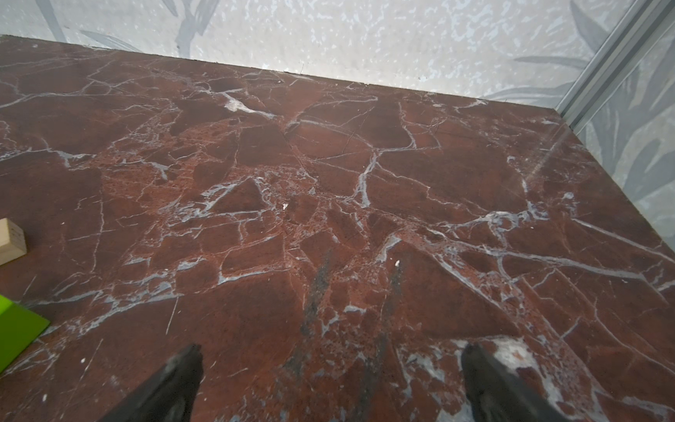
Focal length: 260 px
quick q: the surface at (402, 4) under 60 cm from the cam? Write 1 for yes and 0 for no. 1
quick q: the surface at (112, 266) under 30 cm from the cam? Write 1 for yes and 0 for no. 1
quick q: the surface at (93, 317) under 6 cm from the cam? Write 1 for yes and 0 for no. 0
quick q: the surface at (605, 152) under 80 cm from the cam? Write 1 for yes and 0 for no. 1
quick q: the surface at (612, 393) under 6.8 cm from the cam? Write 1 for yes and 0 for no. 0
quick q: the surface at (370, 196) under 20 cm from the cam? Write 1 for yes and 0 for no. 0
